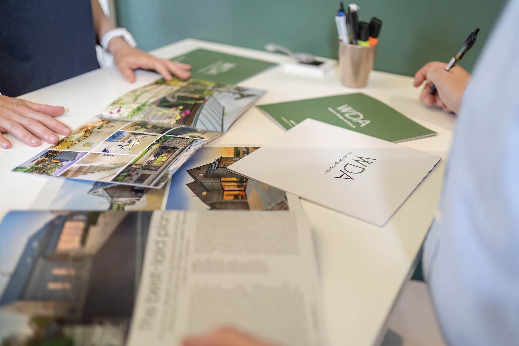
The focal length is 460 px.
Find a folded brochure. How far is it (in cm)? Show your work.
Position in the image: (145, 133)
Endpoints: (14, 170), (263, 91)
Apparent span = sqrt((263 - 14)^2 + (170 - 91)^2) = 261 px
Real span ≈ 39.7 cm
Depth = focal length * real span / apparent span = 460 * 39.7 / 261 = 70.0 cm
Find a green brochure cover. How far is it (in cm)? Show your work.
Position in the image: (349, 116)
Endpoints: (259, 107), (435, 133)
Apparent span = sqrt((435 - 259)^2 + (133 - 107)^2) = 178 px
Real span ≈ 30.4 cm
Depth = focal length * real span / apparent span = 460 * 30.4 / 178 = 78.6 cm
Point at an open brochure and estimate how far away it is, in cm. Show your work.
Position in the image: (175, 191)
Endpoints: (33, 201), (297, 197)
Apparent span = sqrt((297 - 33)^2 + (201 - 197)^2) = 264 px
Real span ≈ 33.3 cm
Depth = focal length * real span / apparent span = 460 * 33.3 / 264 = 58.0 cm
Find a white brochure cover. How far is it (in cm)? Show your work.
Position in the image: (339, 170)
Endpoints: (227, 167), (422, 179)
Apparent span = sqrt((422 - 227)^2 + (179 - 167)^2) = 195 px
Real span ≈ 26.6 cm
Depth = focal length * real span / apparent span = 460 * 26.6 / 195 = 62.7 cm
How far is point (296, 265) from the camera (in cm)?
46.1
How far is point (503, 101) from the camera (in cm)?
41.0
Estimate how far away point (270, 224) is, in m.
0.493
